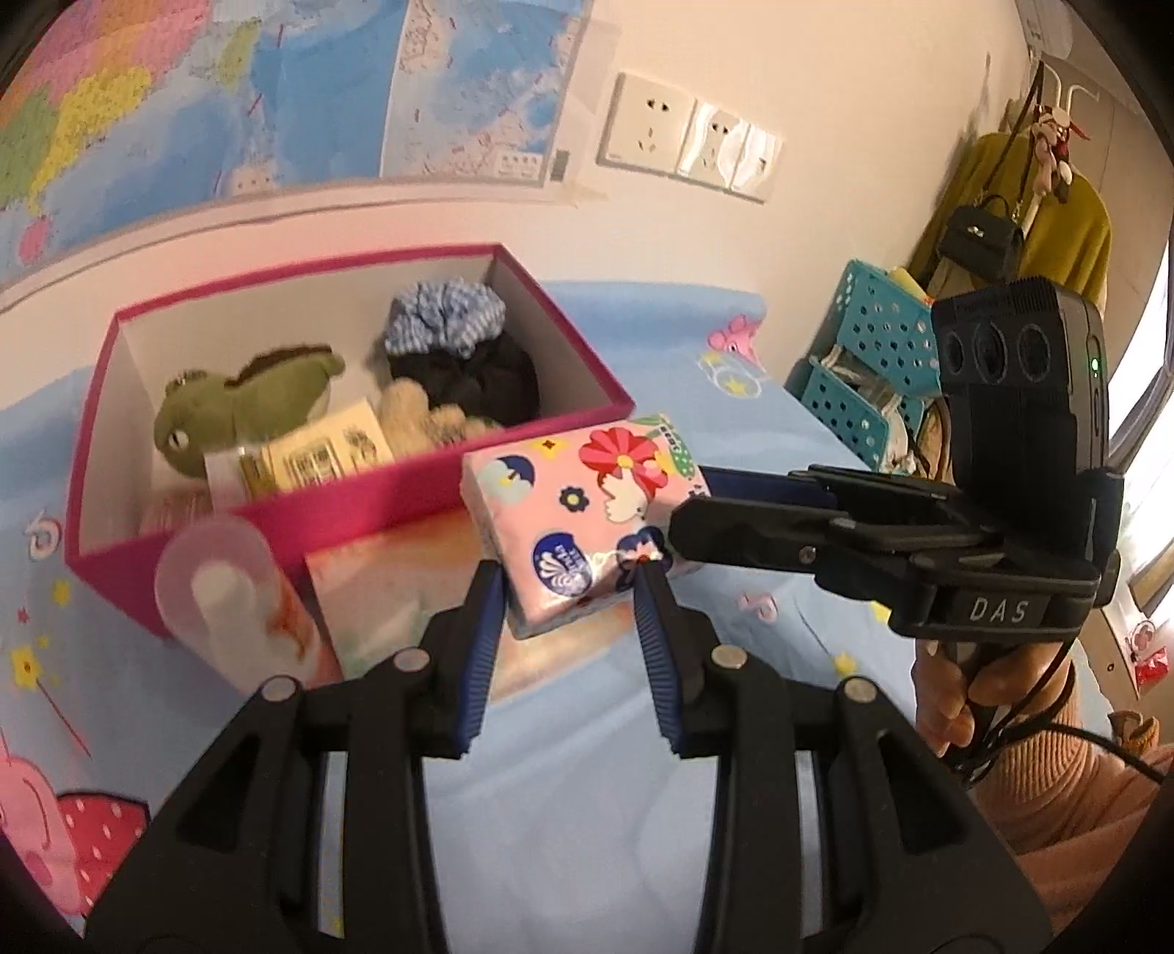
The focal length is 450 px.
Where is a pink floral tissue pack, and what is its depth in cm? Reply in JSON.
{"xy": [580, 514], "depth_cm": 12.5}
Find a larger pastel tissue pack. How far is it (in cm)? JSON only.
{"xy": [412, 588], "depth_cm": 17.1}
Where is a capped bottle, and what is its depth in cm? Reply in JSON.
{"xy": [228, 595], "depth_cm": 9.5}
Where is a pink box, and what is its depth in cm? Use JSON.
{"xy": [514, 478], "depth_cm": 12.6}
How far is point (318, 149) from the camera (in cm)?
20.7
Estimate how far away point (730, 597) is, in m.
0.27
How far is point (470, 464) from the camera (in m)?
0.12
